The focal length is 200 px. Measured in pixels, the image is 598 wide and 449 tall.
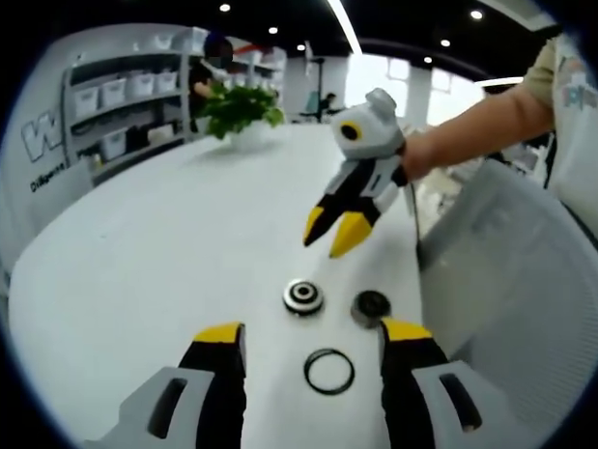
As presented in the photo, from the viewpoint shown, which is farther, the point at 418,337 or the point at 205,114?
the point at 205,114

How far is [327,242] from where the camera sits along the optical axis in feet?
1.001

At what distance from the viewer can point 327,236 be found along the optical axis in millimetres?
319

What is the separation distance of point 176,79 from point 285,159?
2260mm

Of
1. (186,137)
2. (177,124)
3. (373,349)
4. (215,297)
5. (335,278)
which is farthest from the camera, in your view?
(177,124)

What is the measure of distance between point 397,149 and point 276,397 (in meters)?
0.289

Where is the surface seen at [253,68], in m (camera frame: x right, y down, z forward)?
(-0.802, -2.659, 2.691)

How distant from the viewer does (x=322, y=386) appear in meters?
0.137

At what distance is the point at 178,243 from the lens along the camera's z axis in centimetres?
29.7

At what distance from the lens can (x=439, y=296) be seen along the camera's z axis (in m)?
0.225

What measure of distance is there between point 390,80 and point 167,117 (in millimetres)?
4616

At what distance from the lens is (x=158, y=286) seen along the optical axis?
0.725ft

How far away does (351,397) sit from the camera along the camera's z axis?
0.126 metres

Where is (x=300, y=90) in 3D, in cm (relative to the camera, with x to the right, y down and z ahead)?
(1.3, -314.4, 407.5)

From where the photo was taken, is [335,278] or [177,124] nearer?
[335,278]

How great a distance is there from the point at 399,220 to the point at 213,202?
38.1cm

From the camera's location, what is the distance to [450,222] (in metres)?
0.251

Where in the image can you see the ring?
(329, 371)
